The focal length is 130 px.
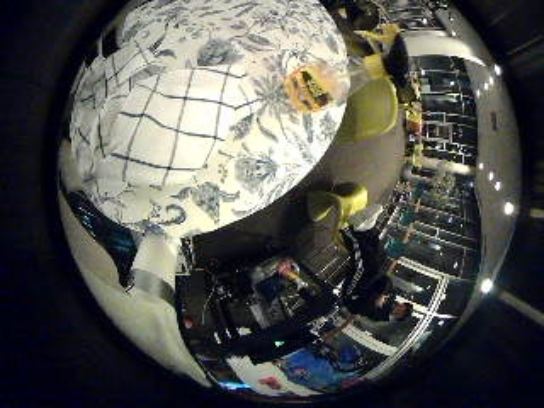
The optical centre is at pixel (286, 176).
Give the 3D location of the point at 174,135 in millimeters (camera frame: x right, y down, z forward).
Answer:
(-156, -48, 132)

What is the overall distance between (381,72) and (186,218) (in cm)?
38.0

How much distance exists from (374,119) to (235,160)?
0.72m

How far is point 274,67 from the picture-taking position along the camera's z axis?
230 mm

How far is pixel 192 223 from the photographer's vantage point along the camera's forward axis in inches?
7.61

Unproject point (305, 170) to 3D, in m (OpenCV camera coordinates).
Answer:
(0.040, 0.001, 0.318)

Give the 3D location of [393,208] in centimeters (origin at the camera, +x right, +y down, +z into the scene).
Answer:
(352.4, 128.1, 345.6)

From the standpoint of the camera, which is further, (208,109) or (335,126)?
(335,126)

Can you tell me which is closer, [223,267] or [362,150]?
[223,267]

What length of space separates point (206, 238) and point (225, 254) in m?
0.25

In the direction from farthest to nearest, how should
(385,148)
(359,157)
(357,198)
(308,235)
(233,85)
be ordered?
(385,148) > (359,157) > (308,235) > (357,198) > (233,85)

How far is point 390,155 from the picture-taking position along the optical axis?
2.99 meters

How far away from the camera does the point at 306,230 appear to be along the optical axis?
157.2 cm

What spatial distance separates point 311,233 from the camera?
1.65 metres

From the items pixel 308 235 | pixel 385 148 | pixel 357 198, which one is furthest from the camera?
pixel 385 148

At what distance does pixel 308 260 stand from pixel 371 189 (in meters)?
1.97

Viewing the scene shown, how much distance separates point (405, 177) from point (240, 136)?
18.441 ft

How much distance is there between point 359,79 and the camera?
14.1 cm

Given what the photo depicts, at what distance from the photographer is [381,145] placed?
2.54m

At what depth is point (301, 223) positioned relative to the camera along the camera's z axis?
149.7 centimetres

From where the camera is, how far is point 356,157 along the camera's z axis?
76.93 inches

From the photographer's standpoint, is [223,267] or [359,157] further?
[359,157]

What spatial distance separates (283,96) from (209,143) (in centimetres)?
18.1
